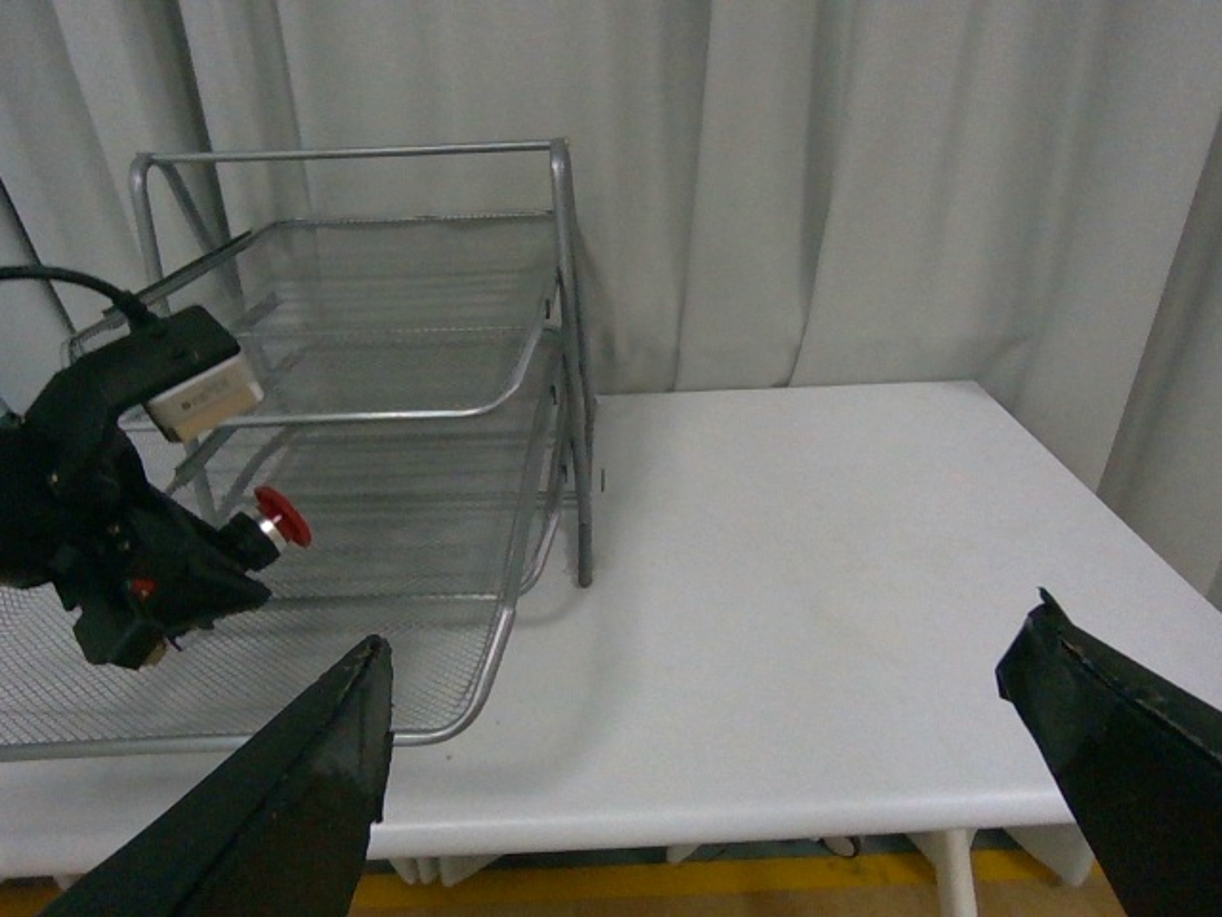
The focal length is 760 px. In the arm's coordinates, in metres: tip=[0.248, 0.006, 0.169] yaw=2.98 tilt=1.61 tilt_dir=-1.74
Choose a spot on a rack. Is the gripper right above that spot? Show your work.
Rack: at (558, 287)
Spot straight below the gripper: below the image
Error right in the image ~ -0.042 m
Error up in the image ~ 0.380 m
Image right, in the arm's axes = (cos(yaw), sin(yaw)) = (cos(2.98), sin(2.98)) = (-0.987, 0.161)
Image up, in the arm's axes = (-sin(yaw), cos(yaw)) = (-0.161, -0.987)
Move = error right * image right + error up * image up = -0.042 * (-0.987, 0.161) + 0.380 * (-0.161, -0.987) = (-0.020, -0.382) m
Target = tip + move = (0.248, 0.006) + (-0.020, -0.382) = (0.228, -0.376) m
Distance to move = sqrt((-0.020)**2 + (-0.382)**2) = 0.383 m
Lined up (within 0.02 m)? 0.383 >= 0.02, so no
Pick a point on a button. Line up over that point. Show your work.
Button: at (279, 512)
Spot straight below the gripper: below the image
Error right in the image ~ -0.171 m
Error up in the image ~ 0.233 m
Image right, in the arm's axes = (cos(yaw), sin(yaw)) = (cos(2.98), sin(2.98)) = (-0.987, 0.161)
Image up, in the arm's axes = (-sin(yaw), cos(yaw)) = (-0.161, -0.987)
Move = error right * image right + error up * image up = -0.171 * (-0.987, 0.161) + 0.233 * (-0.161, -0.987) = (0.131, -0.258) m
Target = tip + move = (0.248, 0.006) + (0.131, -0.258) = (0.379, -0.252) m
Distance to move = sqrt(0.131**2 + (-0.258)**2) = 0.289 m
Lined up before the move (within 0.02 m)? 0.289 >= 0.02, so no
